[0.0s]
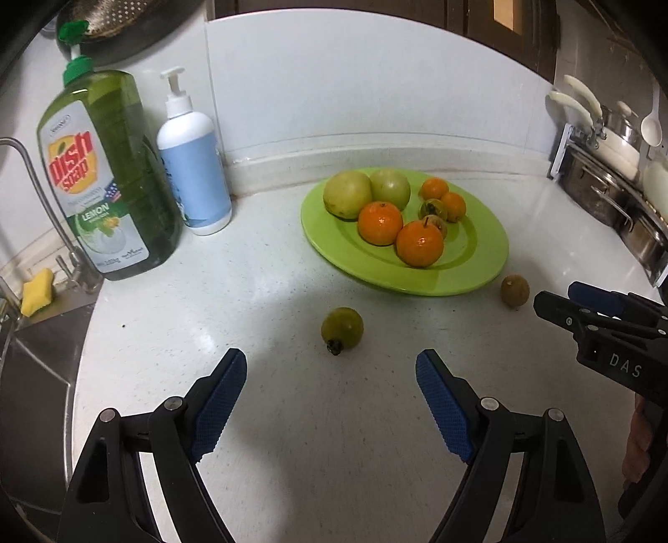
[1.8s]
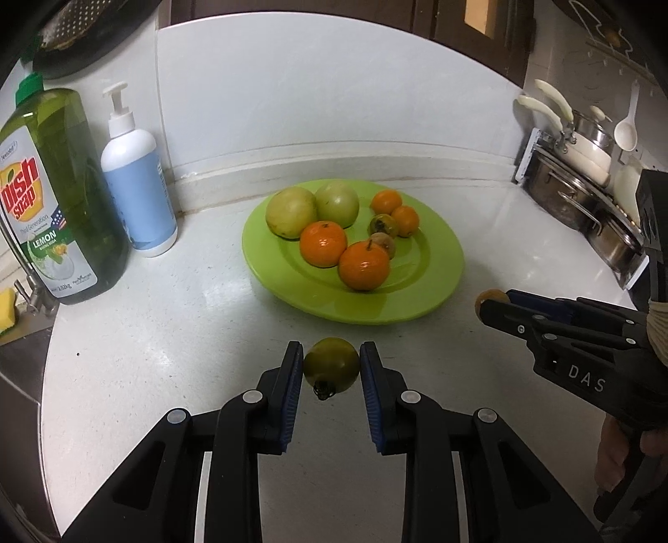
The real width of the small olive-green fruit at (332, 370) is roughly 1.1 inches.
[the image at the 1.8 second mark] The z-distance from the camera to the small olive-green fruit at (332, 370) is 4.4 inches.
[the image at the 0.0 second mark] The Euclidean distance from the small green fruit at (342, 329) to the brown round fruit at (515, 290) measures 6.0 inches.
